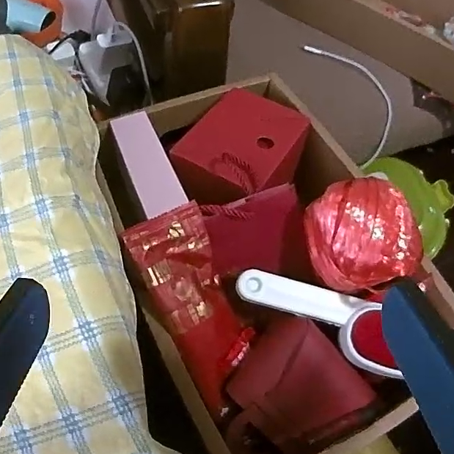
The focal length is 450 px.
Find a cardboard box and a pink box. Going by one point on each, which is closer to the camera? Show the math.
Cardboard box: pixel (326, 162), depth ≈ 47.4 cm
Pink box: pixel (150, 175), depth ≈ 42.4 cm
Depths: 42.4 < 47.4
Answer: pink box
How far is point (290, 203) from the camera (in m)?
0.39
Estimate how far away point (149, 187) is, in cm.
41.5
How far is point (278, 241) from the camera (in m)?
0.39
